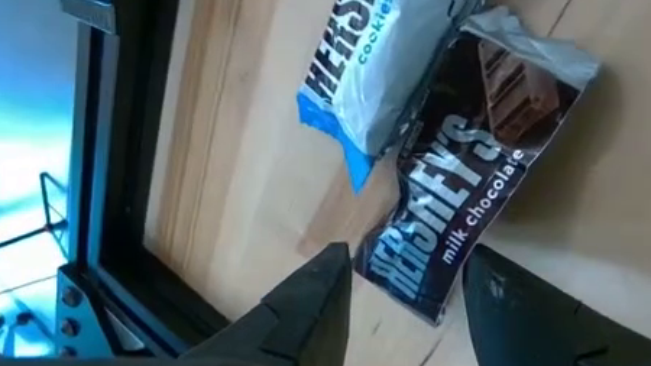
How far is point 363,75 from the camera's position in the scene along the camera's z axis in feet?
0.35

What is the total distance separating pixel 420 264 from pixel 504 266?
0.03m

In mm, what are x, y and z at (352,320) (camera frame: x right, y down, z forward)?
(9, 45, 152)

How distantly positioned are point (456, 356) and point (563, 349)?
0.08 m

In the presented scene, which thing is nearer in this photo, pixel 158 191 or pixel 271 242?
pixel 271 242

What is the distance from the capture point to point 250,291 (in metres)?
0.18

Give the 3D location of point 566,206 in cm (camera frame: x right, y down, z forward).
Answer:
(5.6, 0.5, 10.3)

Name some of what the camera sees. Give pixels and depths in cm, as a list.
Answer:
- blue bar (389, 25): 10.0 cm
- brown bar (472, 183): 10.3 cm

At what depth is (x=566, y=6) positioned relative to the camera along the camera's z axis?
3.61 inches

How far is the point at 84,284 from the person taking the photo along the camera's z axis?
20.2 centimetres

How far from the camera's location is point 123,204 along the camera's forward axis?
0.632 ft

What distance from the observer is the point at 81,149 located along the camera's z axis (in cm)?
17.7

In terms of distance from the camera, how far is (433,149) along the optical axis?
4.18 inches

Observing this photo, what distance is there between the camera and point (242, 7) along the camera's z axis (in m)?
0.14

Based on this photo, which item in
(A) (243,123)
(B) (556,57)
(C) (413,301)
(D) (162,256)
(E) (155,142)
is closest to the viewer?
(B) (556,57)

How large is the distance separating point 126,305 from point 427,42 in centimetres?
16.2

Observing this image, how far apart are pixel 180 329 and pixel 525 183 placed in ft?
0.47

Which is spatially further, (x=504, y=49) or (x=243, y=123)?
(x=243, y=123)
